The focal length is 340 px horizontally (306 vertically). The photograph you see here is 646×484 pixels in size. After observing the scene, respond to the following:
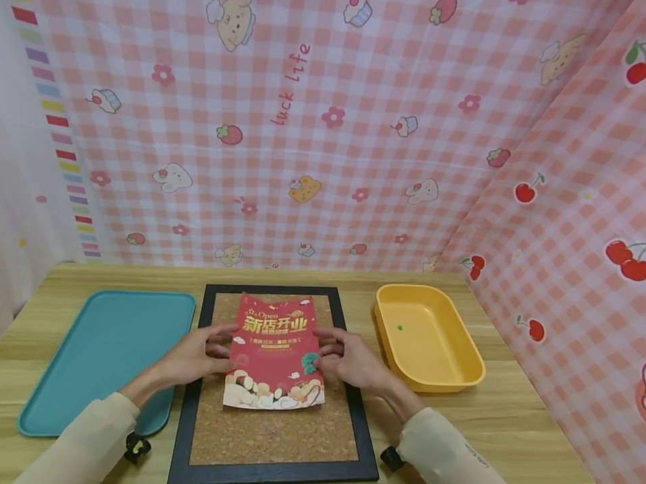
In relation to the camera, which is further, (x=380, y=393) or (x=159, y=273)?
(x=159, y=273)

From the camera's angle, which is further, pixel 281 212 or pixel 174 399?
pixel 281 212

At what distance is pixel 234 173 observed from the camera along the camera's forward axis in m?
0.640

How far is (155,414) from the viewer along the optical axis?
0.519 m

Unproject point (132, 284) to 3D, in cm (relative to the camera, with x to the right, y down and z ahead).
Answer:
(-42.5, 10.6, 71.7)

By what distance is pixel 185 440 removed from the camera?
488mm

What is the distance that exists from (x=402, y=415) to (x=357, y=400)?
110mm

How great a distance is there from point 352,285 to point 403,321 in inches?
5.84

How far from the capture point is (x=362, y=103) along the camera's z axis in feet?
1.904

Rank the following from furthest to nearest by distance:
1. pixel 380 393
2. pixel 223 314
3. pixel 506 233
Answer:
pixel 506 233
pixel 223 314
pixel 380 393

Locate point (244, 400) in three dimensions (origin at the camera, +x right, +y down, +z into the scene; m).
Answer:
(-0.127, 0.286, 0.534)

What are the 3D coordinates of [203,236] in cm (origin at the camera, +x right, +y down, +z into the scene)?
(-27.1, -1.3, 73.9)

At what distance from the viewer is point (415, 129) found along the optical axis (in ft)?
2.074

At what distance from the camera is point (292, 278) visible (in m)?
0.798

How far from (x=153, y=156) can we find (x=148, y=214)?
155 millimetres

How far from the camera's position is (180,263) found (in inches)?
30.95

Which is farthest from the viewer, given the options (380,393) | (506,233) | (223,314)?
(506,233)

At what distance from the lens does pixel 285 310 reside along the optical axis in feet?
2.294

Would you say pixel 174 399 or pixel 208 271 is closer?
pixel 174 399

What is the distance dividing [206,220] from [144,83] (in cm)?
30.9

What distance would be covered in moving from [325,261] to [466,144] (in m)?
0.407

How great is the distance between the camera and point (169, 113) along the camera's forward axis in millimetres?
535

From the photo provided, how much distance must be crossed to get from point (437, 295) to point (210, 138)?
56.4 cm
